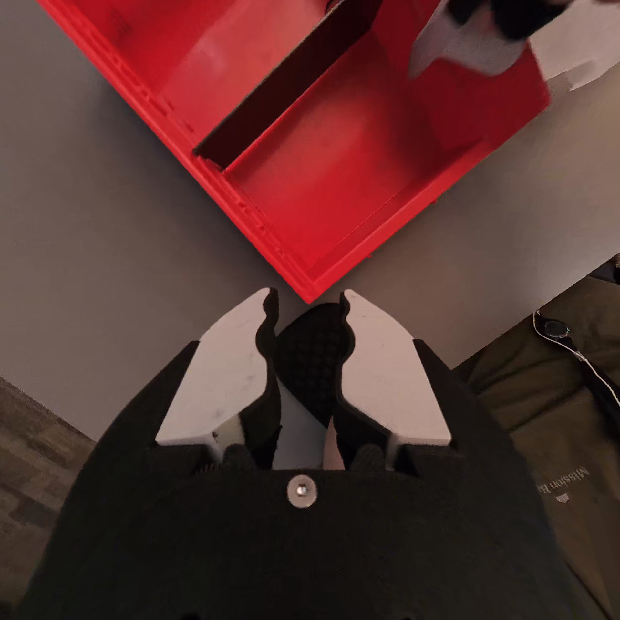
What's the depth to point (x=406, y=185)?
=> 11.0 inches.
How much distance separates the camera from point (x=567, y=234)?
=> 12.0 inches.
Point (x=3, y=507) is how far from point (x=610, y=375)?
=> 90.7 inches.
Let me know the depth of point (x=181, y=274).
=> 11.5 inches.
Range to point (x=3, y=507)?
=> 51.0 inches.
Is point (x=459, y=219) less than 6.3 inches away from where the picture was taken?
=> No.
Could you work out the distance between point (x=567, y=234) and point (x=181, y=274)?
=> 17.6 inches.
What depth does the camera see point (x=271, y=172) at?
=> 10.5 inches.
